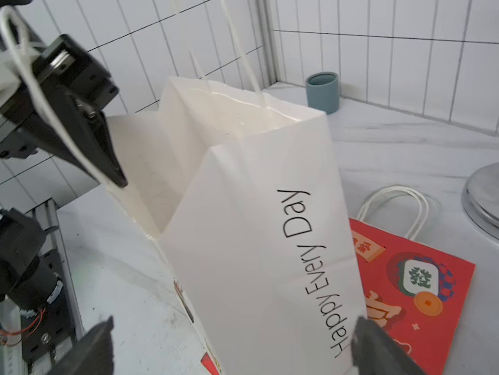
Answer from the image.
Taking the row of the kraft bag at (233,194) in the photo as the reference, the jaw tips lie below it.
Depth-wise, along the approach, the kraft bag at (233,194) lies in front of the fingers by 89 millimeters.
